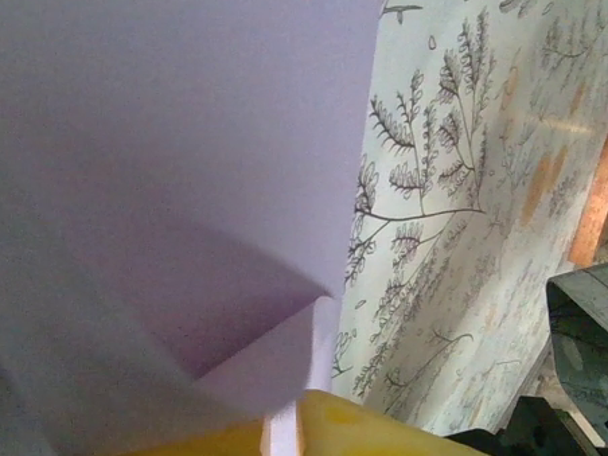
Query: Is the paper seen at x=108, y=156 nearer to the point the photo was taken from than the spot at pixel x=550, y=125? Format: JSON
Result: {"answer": true}
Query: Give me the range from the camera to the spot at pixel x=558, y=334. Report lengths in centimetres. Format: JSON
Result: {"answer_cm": 15.7}
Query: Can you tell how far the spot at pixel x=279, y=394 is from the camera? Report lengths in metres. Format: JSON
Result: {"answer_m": 0.090}
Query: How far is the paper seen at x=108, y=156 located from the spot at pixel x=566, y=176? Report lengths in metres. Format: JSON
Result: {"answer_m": 0.333}
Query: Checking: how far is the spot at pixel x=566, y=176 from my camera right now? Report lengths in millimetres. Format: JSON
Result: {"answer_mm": 333}
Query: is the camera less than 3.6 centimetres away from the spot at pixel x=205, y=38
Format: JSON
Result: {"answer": false}
